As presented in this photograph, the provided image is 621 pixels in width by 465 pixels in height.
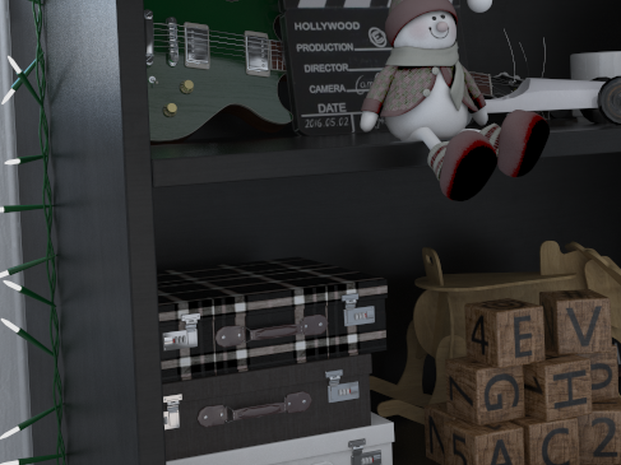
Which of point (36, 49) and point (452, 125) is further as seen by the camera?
point (36, 49)

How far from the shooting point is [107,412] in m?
0.83

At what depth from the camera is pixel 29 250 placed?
1027 millimetres

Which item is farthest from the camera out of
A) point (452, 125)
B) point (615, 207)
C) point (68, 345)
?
point (615, 207)

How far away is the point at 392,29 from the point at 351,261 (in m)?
0.40

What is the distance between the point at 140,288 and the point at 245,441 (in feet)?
0.71

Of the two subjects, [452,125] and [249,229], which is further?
[249,229]

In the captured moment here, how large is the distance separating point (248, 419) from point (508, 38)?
0.58m

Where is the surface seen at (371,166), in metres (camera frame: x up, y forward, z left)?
(0.05, 0.83, -0.04)

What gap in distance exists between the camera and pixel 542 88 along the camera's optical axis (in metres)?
1.00

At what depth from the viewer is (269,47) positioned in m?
1.08

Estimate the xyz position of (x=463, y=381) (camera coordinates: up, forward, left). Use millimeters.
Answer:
(-130, 1020, -133)

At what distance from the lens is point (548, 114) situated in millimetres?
1248

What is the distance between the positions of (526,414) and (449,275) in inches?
8.2

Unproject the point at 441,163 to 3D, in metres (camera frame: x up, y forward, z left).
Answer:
(0.05, 0.81, -0.09)

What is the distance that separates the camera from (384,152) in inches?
32.9

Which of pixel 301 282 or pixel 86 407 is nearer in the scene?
pixel 86 407

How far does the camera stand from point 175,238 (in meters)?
1.12

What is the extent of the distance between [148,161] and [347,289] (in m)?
0.26

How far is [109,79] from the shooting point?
762mm

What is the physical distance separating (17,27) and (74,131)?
0.68 feet

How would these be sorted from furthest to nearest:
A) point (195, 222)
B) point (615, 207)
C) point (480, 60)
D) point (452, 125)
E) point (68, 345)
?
1. point (615, 207)
2. point (480, 60)
3. point (195, 222)
4. point (68, 345)
5. point (452, 125)

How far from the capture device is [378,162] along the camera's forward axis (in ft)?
2.74
